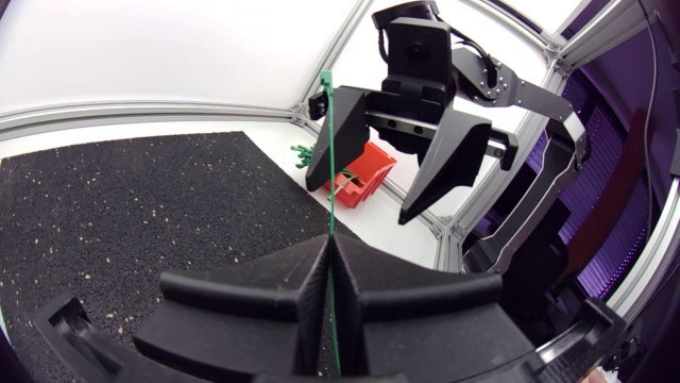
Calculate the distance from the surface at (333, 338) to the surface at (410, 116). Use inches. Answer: Roughly 10.2 inches
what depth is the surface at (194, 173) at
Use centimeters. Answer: Roughly 37.3 centimeters
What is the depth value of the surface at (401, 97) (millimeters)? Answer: Roughly 158 millimeters
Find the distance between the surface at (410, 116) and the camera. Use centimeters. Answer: Roughly 16.1 centimeters
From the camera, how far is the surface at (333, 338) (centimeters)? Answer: Roughly 24.4 centimeters
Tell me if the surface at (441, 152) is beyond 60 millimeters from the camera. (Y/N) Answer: Y
